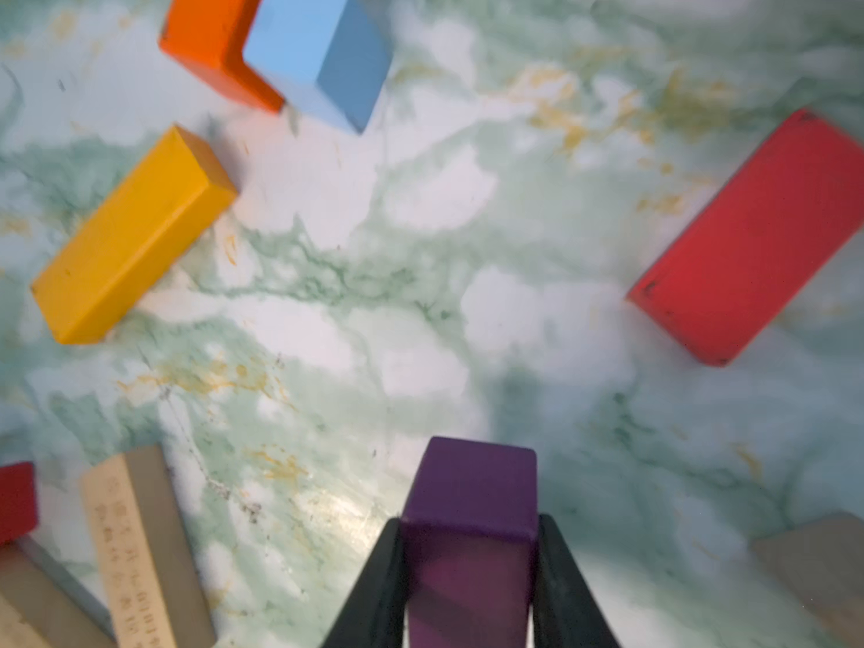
<question>Sweeping your eyes across from the right edge, would the yellow bar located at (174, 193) be seen before or after the midpoint?</question>
<answer>after</answer>
<question>If the tan block located at (151, 582) gets towed away from the middle of the image, which side goes first, right or left?</question>
<answer>left</answer>
<question>If the items were listed from top to bottom as they appear in the image, would the yellow bar come after the tan block located at (151, 582)?</question>
<answer>no</answer>
<question>If the camera pans steadily, which direction, left or right, makes the yellow bar drop out of view soonest?</question>
<answer>right</answer>
<question>If the robot finishes with the tan block located at (151, 582) and moves on to the purple brick located at (469, 517), is its sideways motion in the image to the left or right?</question>
<answer>right</answer>
<question>In a depth visualization where nearer surfaces are drawn brighter, which would appear brighter, the yellow bar or the purple brick located at (469, 517)?</question>
<answer>the purple brick</answer>
